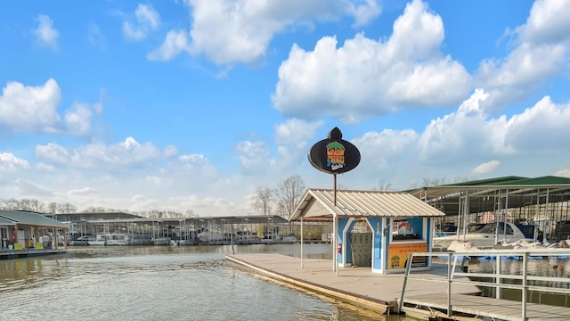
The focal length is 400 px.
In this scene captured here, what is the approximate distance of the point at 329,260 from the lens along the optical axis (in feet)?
71.7

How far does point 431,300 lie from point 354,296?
254 cm

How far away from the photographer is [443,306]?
9.47m

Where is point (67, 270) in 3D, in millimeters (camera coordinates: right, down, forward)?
(-13973, 7058, 25750)

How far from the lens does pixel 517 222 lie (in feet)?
132

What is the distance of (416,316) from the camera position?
10133 mm

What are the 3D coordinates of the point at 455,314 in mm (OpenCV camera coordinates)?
(3948, 3556, 9289)

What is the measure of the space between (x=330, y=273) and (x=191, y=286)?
6045mm

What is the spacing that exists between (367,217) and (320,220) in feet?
21.2

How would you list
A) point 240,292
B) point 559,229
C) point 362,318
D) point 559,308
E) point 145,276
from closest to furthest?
point 559,308 → point 362,318 → point 240,292 → point 145,276 → point 559,229

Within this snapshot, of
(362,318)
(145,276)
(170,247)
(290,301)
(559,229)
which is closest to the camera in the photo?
(362,318)

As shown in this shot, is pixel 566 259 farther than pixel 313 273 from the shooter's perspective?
Yes

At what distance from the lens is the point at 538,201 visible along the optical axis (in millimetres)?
29016

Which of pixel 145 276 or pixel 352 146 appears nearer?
pixel 352 146

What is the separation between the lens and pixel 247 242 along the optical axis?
68.2 meters

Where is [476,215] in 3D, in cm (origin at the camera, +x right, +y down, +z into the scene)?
(2670, 766, 5609)

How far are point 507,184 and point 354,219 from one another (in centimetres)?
1335

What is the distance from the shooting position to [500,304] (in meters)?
8.78

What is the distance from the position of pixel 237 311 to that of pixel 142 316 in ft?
9.03

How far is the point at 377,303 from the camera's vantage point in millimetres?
11000

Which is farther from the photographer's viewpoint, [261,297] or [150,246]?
[150,246]

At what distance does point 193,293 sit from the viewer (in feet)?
50.5

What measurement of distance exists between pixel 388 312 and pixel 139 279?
46.4 feet
